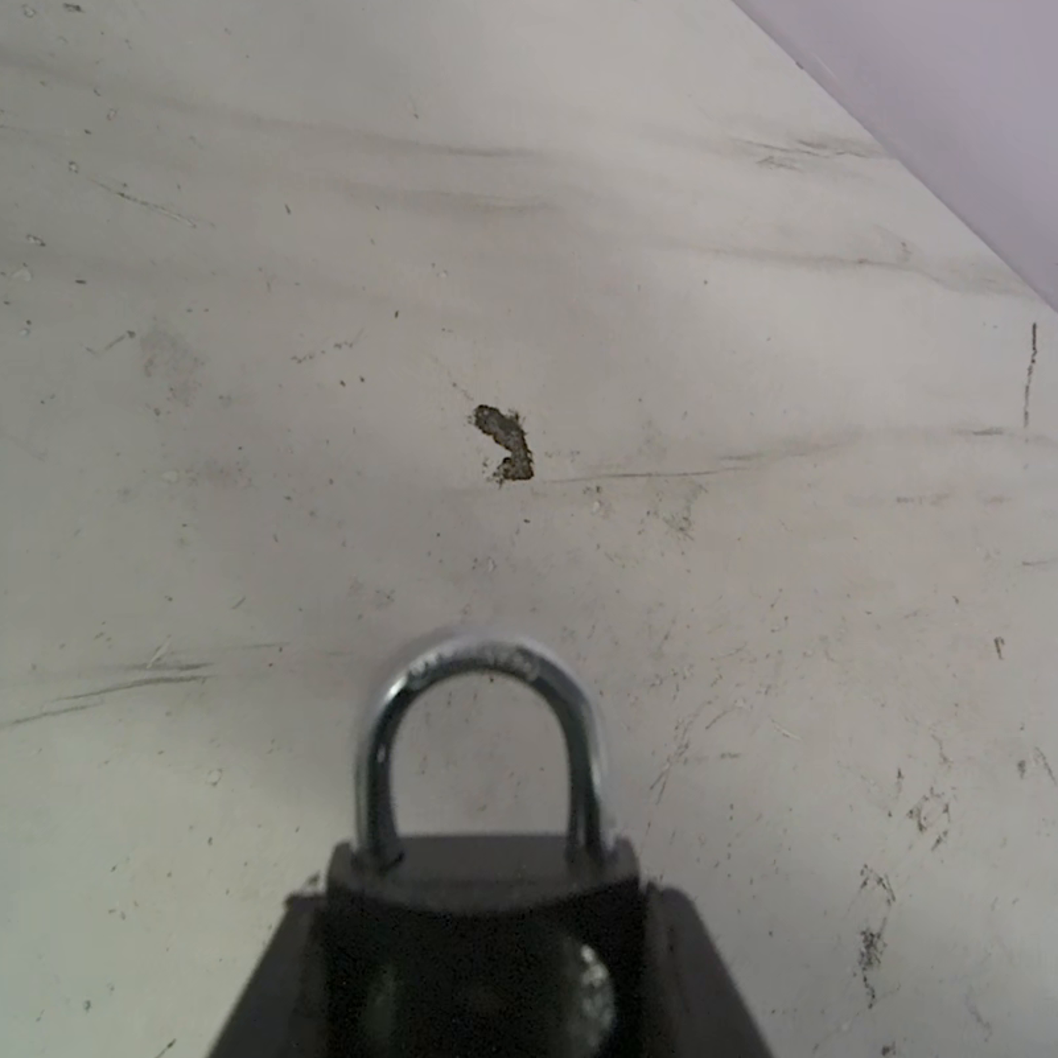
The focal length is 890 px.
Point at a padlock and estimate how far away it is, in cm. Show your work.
Position in the image: (484, 933)
Opposite edges: (326, 907), (643, 907)
Apparent span = 643 - 326 = 317 px
Real span: about 3.1 cm
Distance from the camera = focal length * real span / apparent span = 890 * 3.1 / 317 = 8.7 cm
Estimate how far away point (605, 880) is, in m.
0.087
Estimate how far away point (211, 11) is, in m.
0.313
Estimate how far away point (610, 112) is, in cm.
40.1
